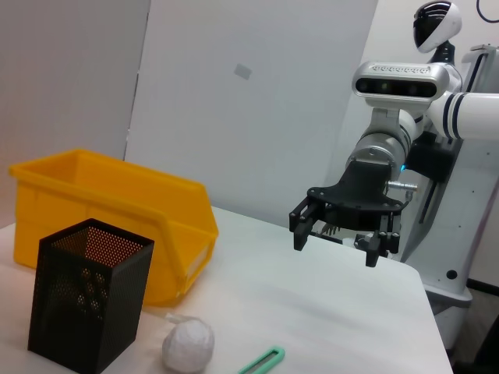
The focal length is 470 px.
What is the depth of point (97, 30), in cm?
72.8
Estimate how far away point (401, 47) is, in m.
2.58
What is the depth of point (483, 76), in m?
1.94
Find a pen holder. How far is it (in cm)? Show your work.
Location: (92, 269)
Edges: (34, 285), (140, 307)
Size in pixels = sqrt((140 - 34)**2 + (307 - 285)**2) = 108 px
Actual size ~ 9.7 cm
Distance from the camera = focal length * actual size / size in pixels = 470 * 9.7 / 108 = 42.2 cm
